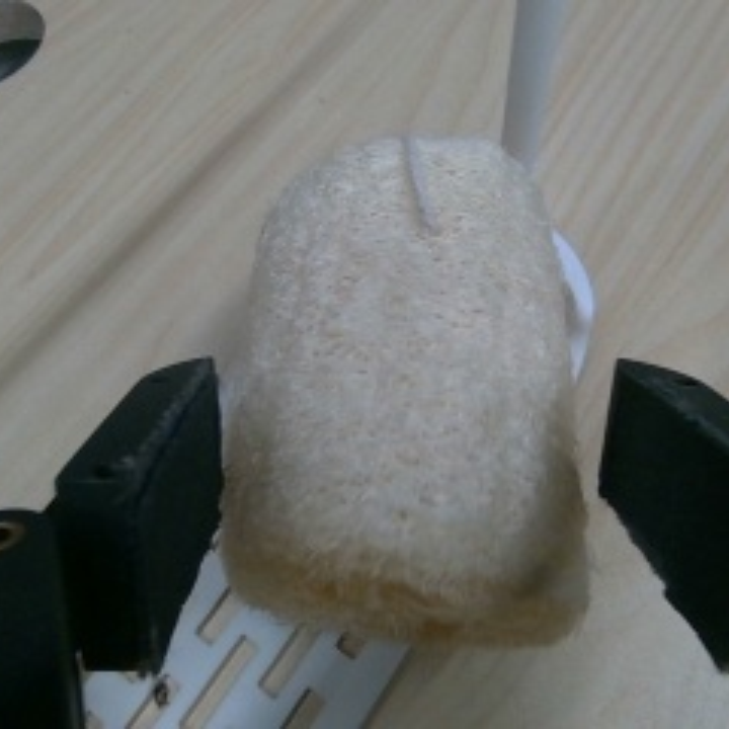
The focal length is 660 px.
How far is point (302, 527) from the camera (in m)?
0.100
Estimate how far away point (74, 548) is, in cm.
6.7
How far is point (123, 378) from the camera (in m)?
0.177
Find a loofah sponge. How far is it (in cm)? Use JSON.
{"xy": [411, 396], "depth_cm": 10.3}
